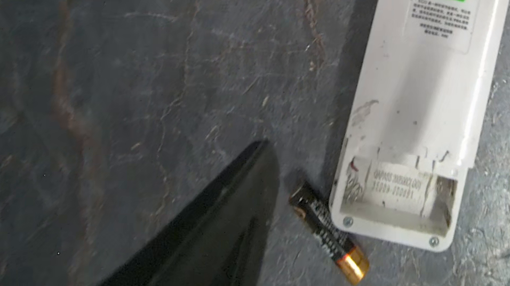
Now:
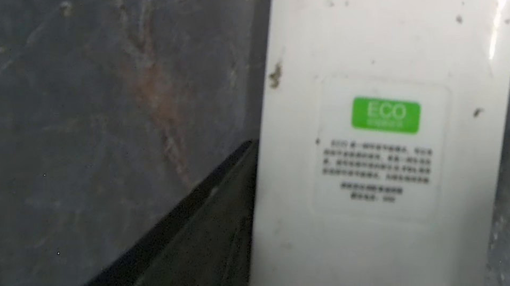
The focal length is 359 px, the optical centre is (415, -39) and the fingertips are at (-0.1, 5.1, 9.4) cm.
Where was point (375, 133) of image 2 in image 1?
out of view
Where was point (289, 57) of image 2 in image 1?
out of view
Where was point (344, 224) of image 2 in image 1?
[419, 47]
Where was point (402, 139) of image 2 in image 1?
[455, 3]
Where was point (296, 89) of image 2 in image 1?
out of view
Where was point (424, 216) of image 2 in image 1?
[462, 48]
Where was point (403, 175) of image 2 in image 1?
[453, 23]
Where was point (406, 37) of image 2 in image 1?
out of view
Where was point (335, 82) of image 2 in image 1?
out of view
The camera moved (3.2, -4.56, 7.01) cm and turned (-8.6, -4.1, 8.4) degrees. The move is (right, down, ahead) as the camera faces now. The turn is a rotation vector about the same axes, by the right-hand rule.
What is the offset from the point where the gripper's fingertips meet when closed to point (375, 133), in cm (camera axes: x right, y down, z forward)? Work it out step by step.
Same point in image 1: out of view, so can't triangulate
Estimated depth ≈ 8.2 cm
Right of the camera ≈ -0.9 cm
Down from the camera ≈ 3.7 cm
Offset = (right, down, depth) - fingertips = (-0.9, 3.7, 8.2) - (-0.1, 5.1, 9.4) = (-0.8, -1.4, -1.2) cm
Is that point where the fingertips would close? maybe
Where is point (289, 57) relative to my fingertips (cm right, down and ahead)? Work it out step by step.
Same point in image 1: out of view, so can't triangulate
Estimated depth ≈ 8.1 cm
Right of the camera ≈ -2.8 cm
Down from the camera ≈ 2.0 cm
Offset = (right, down, depth) - fingertips = (-2.8, 2.0, 8.1) - (-0.1, 5.1, 9.4) = (-2.7, -3.1, -1.3) cm
Is that point where the fingertips would close? no
